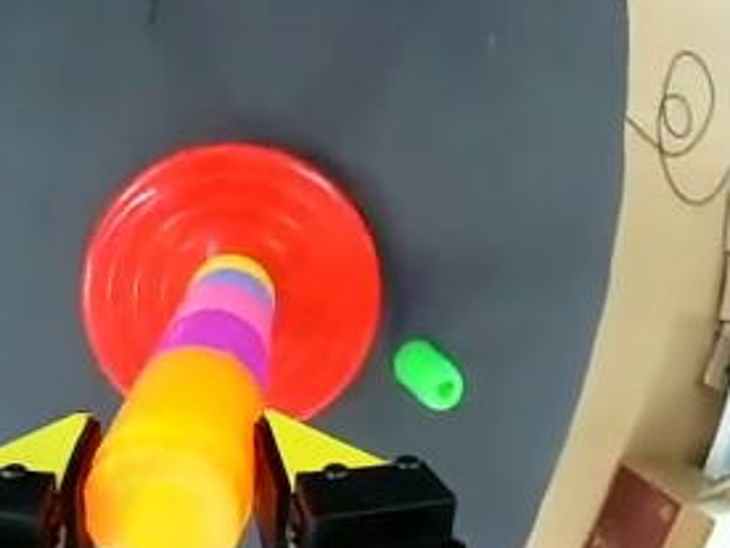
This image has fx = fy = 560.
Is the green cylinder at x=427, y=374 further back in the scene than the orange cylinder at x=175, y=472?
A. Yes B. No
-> A.
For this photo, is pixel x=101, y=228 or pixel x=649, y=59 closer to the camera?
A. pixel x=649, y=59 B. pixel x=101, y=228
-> B.
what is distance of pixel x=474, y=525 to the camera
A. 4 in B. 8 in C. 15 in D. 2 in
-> C.
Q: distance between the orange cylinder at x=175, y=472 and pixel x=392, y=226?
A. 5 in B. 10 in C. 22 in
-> B.
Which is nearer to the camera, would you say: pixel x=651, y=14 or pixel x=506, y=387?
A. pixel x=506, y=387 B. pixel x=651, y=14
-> A.
